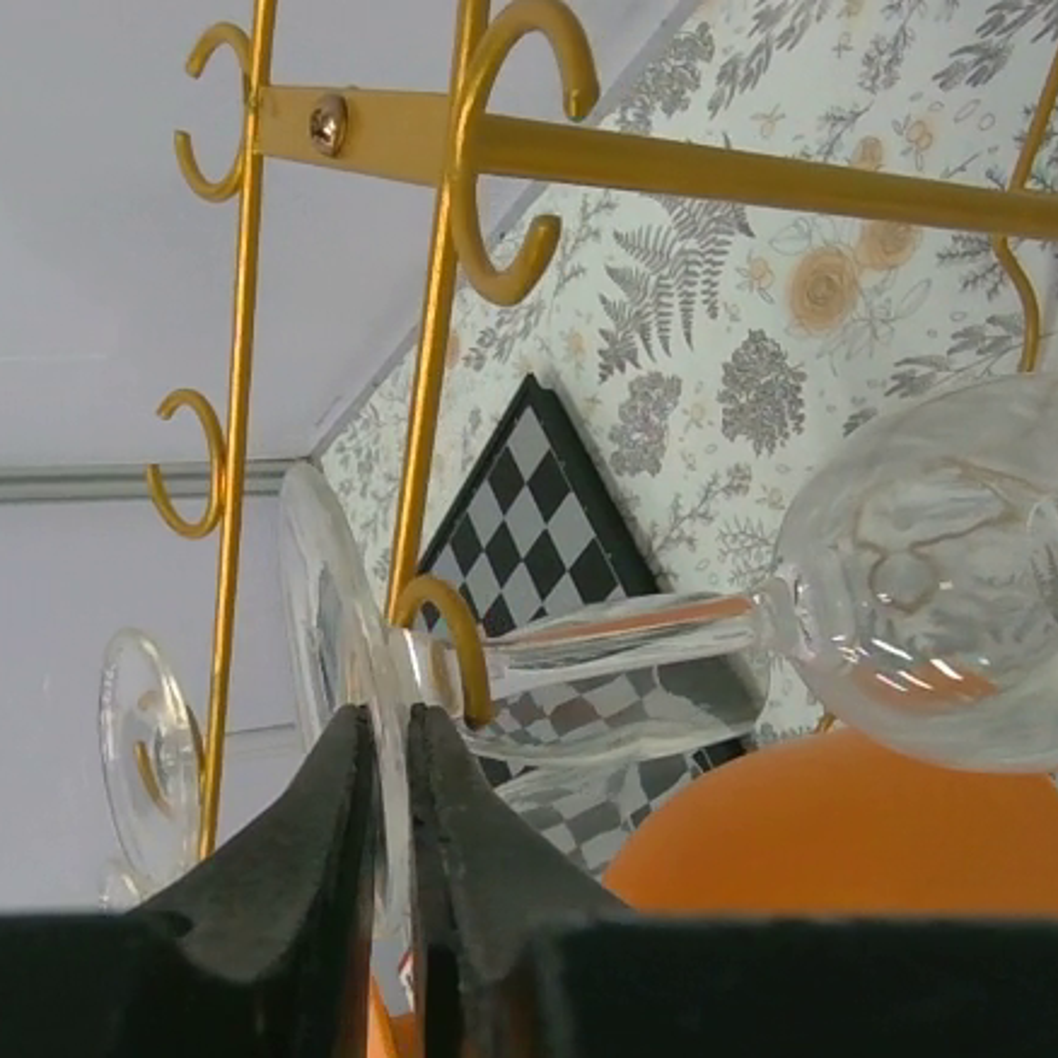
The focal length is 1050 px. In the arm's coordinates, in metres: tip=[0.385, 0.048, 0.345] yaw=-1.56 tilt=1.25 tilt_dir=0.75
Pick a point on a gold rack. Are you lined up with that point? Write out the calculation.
Gold rack: pixel (421, 138)
Going straight down, the gripper lands at: (992, 650)
Offset right in the image: about -0.009 m
Offset up in the image: about 0.084 m
Image right, in the arm's axes = (cos(yaw), sin(yaw)) = (cos(-1.56), sin(-1.56)) = (0.011, -1.000)
Image up, in the arm's axes = (-sin(yaw), cos(yaw)) = (1.000, 0.011)
Move = offset right * image right + offset up * image up = -0.009 * (0.011, -1.000) + 0.084 * (1.000, 0.011) = (0.084, 0.010) m
Goal = tip + move = (0.385, 0.048) + (0.084, 0.010) = (0.469, 0.058) m
Length of the move = sqrt(0.084^2 + 0.010^2) = 0.085 m
Lined up (within 0.02 m)? 0.085 >= 0.02, so no
